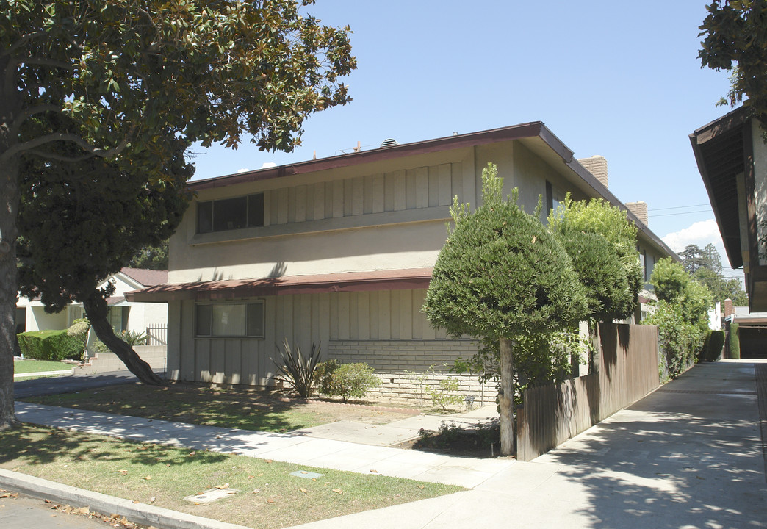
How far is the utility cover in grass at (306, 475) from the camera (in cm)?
742.2
